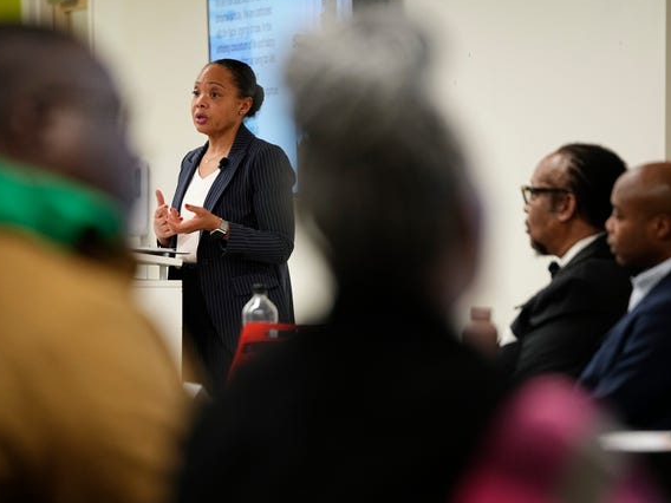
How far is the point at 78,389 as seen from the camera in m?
1.79

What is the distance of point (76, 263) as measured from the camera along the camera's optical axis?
2.04m

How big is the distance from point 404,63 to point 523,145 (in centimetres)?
831

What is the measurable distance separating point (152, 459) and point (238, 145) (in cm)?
601

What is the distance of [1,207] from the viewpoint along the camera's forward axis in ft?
6.51

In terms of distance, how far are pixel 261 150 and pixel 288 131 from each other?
5.75 metres

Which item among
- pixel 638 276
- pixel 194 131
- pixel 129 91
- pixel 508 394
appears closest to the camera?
pixel 508 394

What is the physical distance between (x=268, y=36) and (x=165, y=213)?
5015 millimetres

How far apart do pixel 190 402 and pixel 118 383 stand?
0.16m

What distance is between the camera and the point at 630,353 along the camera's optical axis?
183 inches

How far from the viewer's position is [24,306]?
184 centimetres

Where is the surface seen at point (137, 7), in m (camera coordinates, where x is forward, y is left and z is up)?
(13.31, 1.18, 1.46)

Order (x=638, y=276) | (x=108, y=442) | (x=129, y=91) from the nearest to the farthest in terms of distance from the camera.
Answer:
(x=108, y=442)
(x=129, y=91)
(x=638, y=276)

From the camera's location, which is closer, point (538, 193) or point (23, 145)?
point (23, 145)

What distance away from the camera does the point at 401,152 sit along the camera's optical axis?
1680 mm

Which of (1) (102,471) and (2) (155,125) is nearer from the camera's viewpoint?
(1) (102,471)

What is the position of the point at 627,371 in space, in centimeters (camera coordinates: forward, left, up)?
(461, -61, -25)

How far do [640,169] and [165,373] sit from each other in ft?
12.1

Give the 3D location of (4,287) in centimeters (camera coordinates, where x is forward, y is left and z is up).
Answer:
(187, 28, -3)

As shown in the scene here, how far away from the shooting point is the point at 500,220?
5.82 feet

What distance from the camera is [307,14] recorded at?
436 inches

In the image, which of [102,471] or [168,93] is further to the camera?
[168,93]

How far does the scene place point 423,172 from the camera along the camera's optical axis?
1.67m
